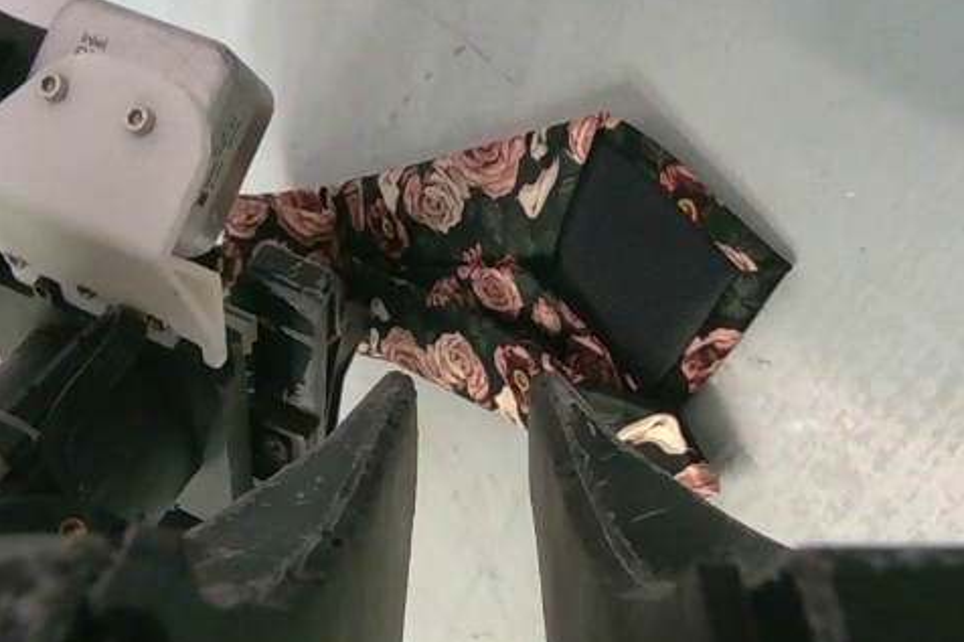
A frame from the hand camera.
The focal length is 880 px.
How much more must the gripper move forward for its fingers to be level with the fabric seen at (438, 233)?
About 111 millimeters

